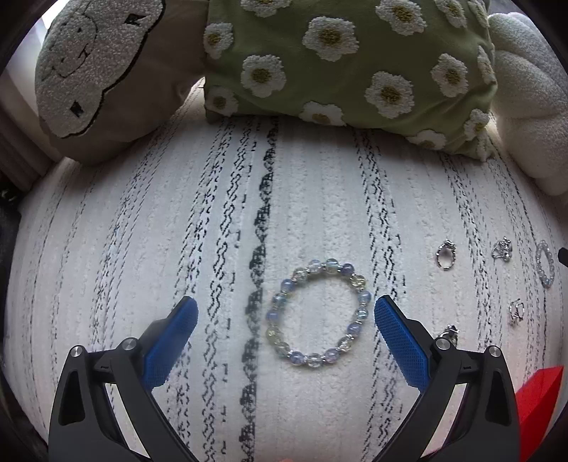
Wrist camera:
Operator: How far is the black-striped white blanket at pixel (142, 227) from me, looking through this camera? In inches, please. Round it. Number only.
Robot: 7
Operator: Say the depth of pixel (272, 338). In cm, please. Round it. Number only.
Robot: 13
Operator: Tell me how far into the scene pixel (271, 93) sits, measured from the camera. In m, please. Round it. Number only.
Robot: 0.17
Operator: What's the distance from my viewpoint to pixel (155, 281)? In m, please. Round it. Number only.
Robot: 0.15
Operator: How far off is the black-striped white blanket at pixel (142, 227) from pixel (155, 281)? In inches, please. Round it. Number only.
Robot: 2
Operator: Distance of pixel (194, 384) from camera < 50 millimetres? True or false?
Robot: False
